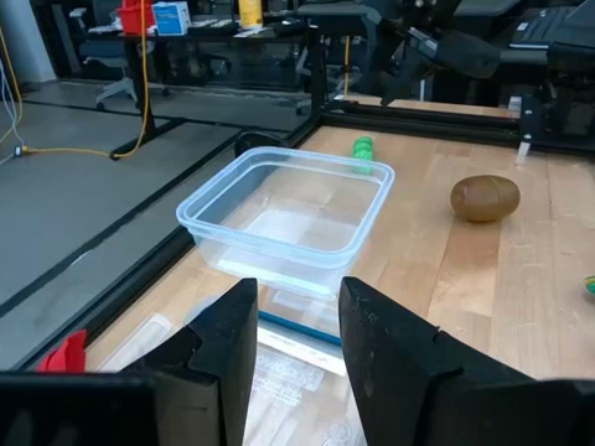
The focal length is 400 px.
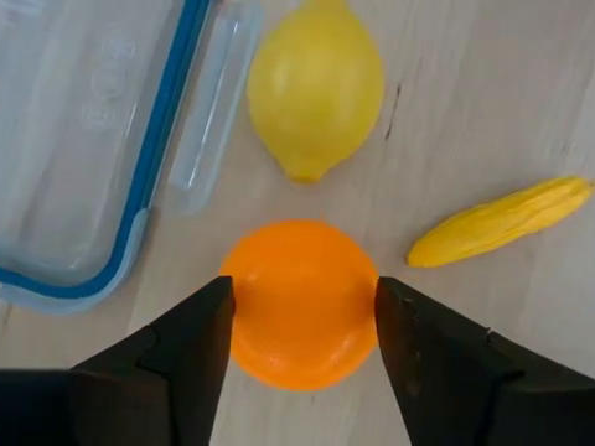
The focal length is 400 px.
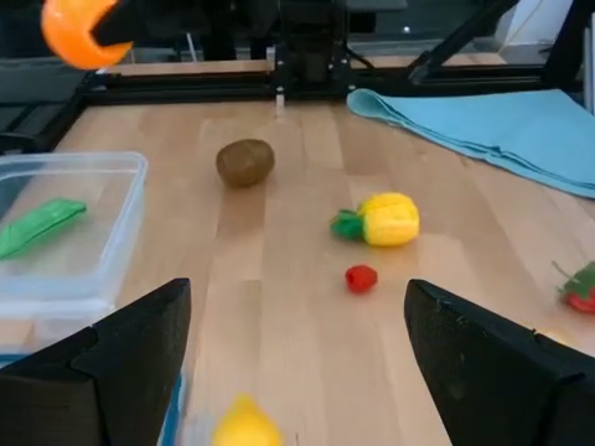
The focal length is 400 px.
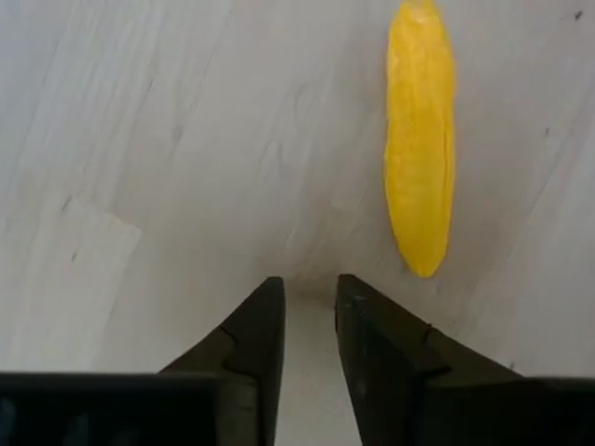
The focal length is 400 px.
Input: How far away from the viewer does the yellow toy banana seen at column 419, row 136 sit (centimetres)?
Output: 9.6 cm
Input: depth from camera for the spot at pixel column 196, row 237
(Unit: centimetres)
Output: 10.6 cm
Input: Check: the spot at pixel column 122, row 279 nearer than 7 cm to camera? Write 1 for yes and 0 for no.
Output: 0
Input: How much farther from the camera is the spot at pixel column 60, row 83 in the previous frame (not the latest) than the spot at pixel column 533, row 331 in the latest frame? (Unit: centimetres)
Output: 257.5 cm
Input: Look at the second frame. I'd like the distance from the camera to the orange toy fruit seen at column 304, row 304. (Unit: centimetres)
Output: 10.6 cm
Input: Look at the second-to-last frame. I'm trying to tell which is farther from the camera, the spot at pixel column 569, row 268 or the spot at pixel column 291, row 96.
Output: the spot at pixel column 291, row 96
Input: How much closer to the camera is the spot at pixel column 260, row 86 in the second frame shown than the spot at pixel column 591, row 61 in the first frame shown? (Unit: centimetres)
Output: 39.0 cm
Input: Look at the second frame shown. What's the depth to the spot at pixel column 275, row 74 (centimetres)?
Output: 11.4 cm
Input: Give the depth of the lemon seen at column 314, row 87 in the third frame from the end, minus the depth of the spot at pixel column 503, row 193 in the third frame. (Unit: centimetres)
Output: -33.7 cm
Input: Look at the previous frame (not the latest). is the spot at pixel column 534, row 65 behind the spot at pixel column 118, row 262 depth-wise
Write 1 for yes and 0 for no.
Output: 1
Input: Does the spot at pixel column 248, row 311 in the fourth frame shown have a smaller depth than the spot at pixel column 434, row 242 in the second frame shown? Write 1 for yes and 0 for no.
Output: 1
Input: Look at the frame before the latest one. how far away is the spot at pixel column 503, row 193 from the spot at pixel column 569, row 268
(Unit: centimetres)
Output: 10.8 cm
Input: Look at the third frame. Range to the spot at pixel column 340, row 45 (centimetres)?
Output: 58.9 cm
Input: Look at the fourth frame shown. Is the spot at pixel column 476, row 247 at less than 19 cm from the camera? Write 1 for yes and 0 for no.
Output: 1
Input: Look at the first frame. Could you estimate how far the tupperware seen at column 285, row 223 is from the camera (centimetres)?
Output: 45.1 cm
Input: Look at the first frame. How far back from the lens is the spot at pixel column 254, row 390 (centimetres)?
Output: 26.8 cm
